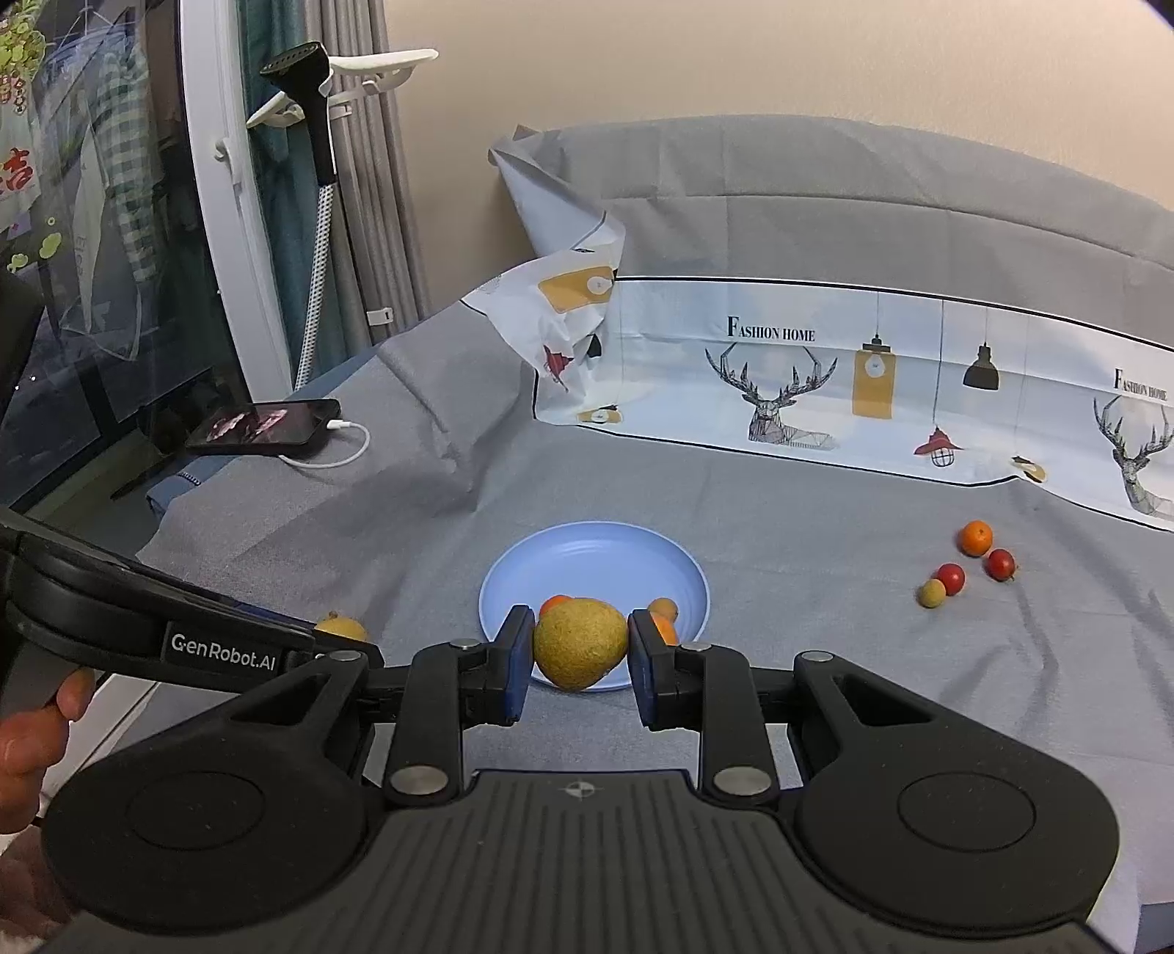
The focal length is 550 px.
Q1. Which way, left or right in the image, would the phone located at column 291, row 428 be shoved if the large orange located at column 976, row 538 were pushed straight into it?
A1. Left

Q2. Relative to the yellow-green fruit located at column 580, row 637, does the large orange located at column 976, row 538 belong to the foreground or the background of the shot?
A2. The background

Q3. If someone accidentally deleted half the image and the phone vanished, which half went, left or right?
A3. Left

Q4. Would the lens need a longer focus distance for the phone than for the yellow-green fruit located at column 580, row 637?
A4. Yes

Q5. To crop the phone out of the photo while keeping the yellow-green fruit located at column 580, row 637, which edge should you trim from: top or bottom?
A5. Top

